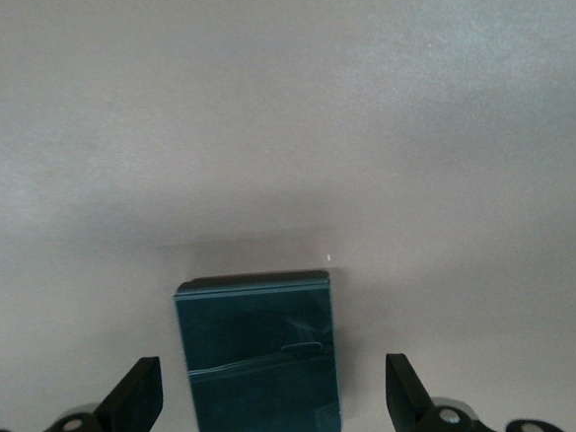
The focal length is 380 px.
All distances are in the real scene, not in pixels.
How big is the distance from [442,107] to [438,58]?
20 millimetres

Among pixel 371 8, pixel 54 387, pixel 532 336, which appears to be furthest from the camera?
pixel 54 387

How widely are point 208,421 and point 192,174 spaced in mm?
120

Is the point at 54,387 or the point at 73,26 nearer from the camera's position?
the point at 73,26

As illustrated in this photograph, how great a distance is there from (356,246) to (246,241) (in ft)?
0.173

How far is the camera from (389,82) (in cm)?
16.6

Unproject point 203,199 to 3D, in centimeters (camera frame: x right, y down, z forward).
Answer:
(-4.0, -0.8, 18.2)

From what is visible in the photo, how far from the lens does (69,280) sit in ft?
0.637

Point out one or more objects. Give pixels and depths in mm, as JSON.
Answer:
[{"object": "phone", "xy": [261, 356], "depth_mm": 176}]

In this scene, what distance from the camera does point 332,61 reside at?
166mm

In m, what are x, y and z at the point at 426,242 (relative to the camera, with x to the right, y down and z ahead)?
(0.065, 0.012, 0.178)

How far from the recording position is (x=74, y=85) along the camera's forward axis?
0.580 feet

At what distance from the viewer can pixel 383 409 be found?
0.195 m

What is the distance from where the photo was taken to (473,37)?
0.160 metres

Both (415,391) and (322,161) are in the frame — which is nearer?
(415,391)

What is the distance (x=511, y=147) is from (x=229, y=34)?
134mm

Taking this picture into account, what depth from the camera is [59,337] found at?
200 millimetres

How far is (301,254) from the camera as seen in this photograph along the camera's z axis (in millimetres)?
183
